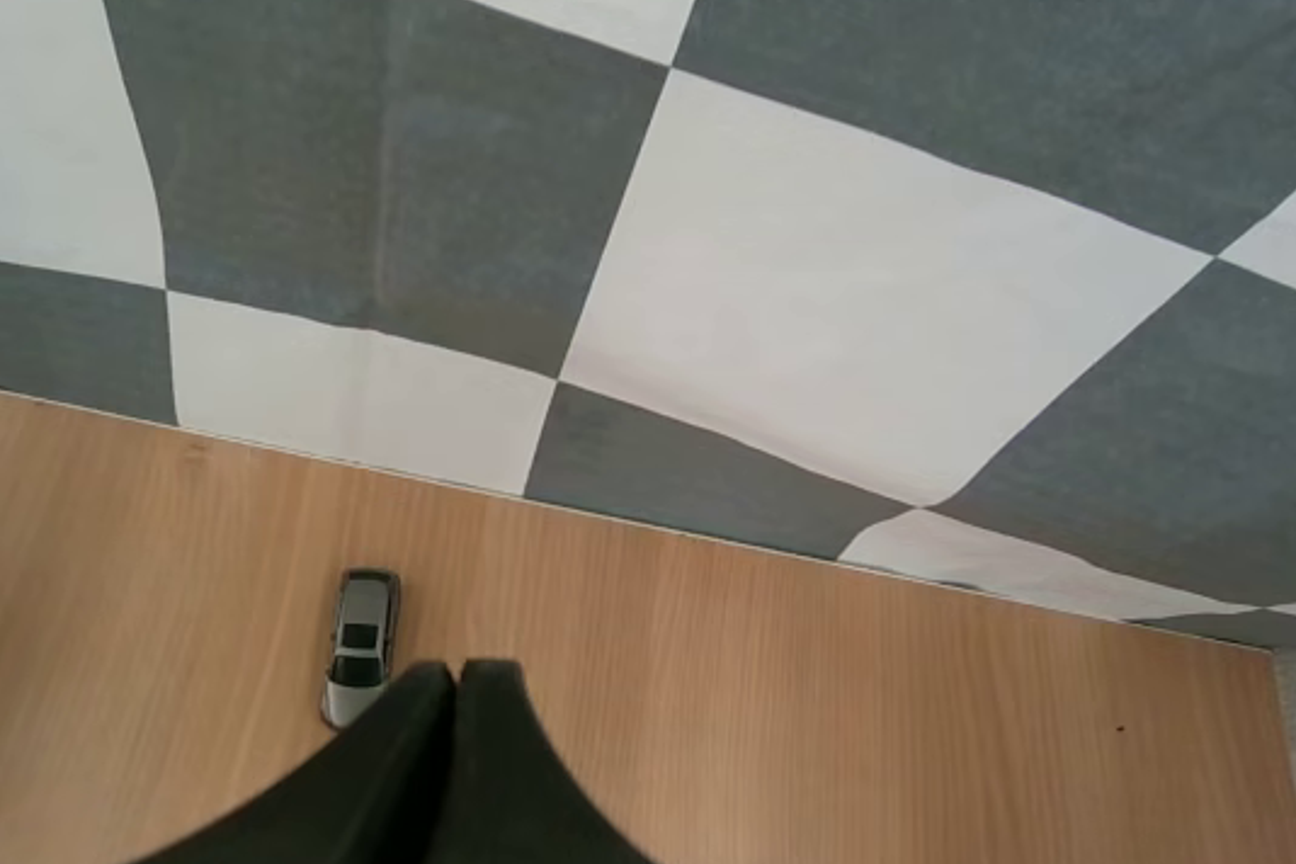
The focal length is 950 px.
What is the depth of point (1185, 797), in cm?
44.5
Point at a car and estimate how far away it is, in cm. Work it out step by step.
Position in the image: (372, 593)
Edges: (333, 645), (393, 655)
Size in pixels = √((393 - 333)² + (655 - 645)²) = 61 px
Physical size ≈ 2.4 cm
Depth = focal length × physical size / size in pixels = 950 × 2.4 / 61 = 37.4 cm
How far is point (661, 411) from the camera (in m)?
0.378
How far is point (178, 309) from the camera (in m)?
0.370
